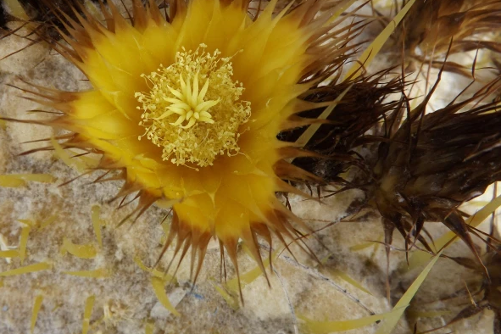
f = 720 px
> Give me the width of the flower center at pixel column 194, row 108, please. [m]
About 0.021 m.
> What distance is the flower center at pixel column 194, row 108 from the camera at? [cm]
Estimated at 12.4 cm.
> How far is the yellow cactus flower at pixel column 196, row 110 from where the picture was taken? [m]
I'd estimate 0.124 m.
